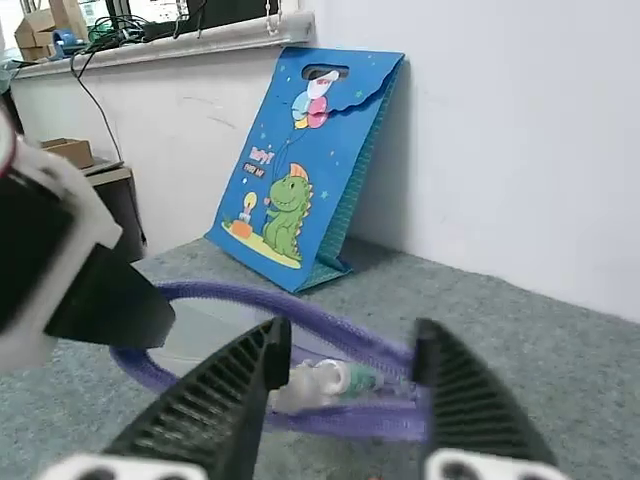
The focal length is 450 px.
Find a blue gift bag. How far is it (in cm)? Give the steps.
Location: (299, 159)
Endpoints: (269, 279), (330, 49)
Size in the image = sqrt((330 - 269)^2 + (279 - 49)^2) = 238 px
True size: about 26.9 cm
Distance from the camera = focal length * true size / size in the image = 450 * 26.9 / 238 = 50.9 cm
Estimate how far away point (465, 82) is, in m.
0.418
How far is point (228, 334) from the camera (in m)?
0.408
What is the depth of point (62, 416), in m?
0.330
